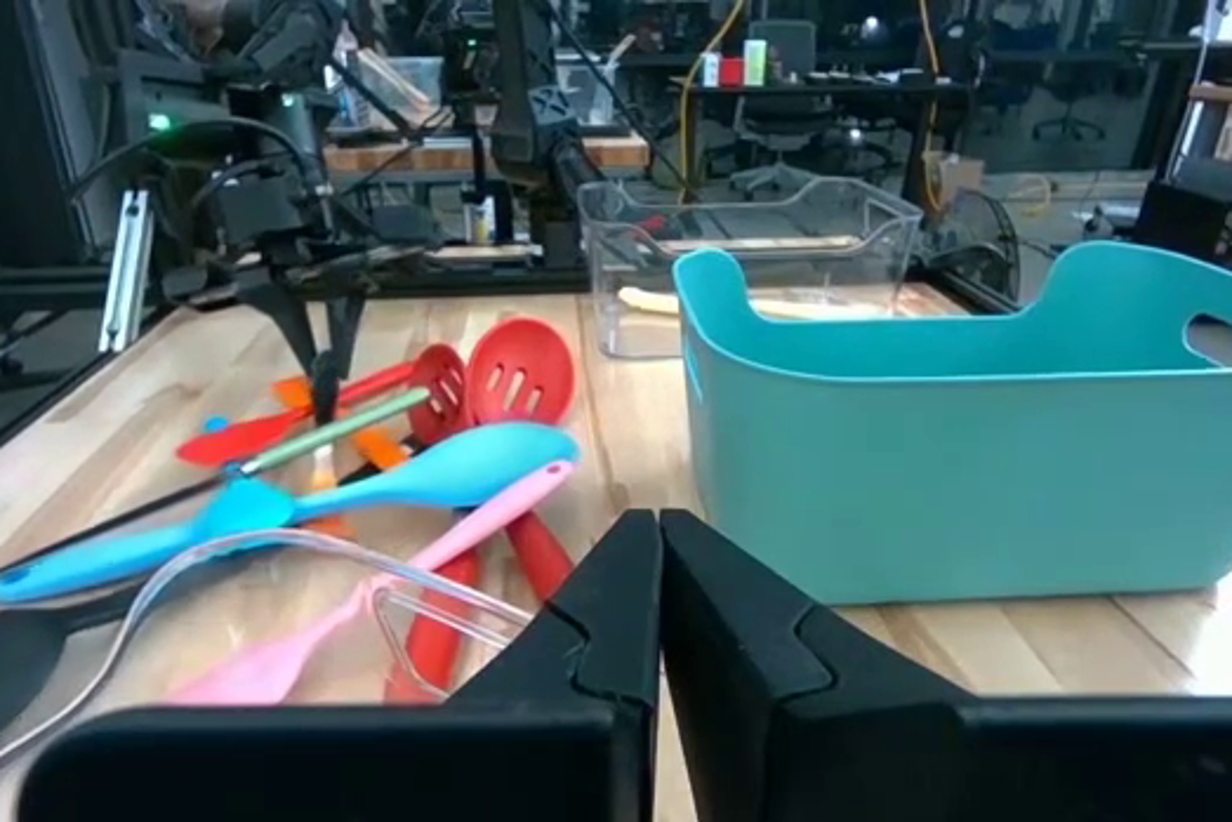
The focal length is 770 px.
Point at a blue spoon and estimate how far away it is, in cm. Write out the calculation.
Position in the image: (491, 455)
Endpoints: (9, 570), (575, 444)
Apparent size = √((575 − 9)² + (570 − 444)²) = 580 px
Actual size ≈ 26.6 cm
Depth = focal length × actual size ÷ apparent size = 770 × 26.6 ÷ 580 = 35.3 cm
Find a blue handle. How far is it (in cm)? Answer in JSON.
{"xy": [102, 561], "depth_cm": 34.2}
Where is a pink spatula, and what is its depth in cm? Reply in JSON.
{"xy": [255, 681], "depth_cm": 29.1}
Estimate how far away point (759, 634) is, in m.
0.070
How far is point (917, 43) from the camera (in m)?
3.626
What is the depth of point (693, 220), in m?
0.633
